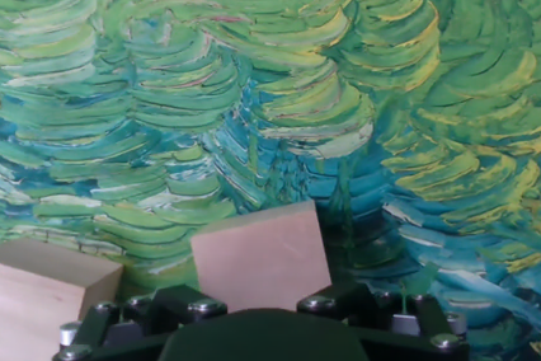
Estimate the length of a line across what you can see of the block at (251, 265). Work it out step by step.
Actual span ~ 5.8 cm
Endpoints: (198, 277), (323, 250)
Apparent span = sqrt((323 - 198)**2 + (277 - 250)**2) = 128 px
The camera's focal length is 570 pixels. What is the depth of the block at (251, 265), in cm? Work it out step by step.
Depth = focal length * actual span / apparent span = 570 * 5.8 / 128 = 25.8 cm
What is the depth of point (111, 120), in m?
0.321
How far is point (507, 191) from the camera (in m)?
0.308
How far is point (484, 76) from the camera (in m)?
0.312
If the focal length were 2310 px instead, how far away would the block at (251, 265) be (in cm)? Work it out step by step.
Depth = focal length * actual span / apparent span = 2310 * 5.8 / 128 = 104.7 cm
